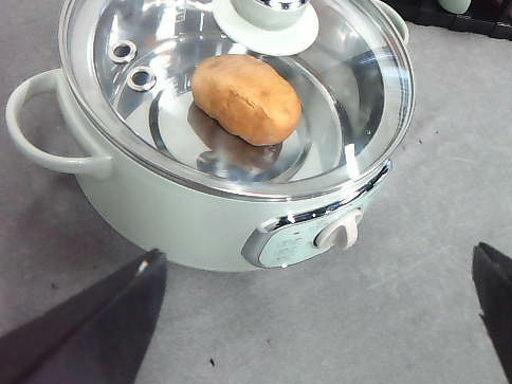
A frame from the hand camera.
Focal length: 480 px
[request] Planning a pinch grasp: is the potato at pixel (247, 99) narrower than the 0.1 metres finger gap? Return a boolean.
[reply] true
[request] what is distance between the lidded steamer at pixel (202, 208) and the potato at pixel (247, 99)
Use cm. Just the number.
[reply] 10.7
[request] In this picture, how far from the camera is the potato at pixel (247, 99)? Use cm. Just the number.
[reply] 36.3
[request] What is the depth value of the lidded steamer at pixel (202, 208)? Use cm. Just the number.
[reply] 28.3
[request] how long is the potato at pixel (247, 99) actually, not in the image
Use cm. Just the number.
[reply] 9.1
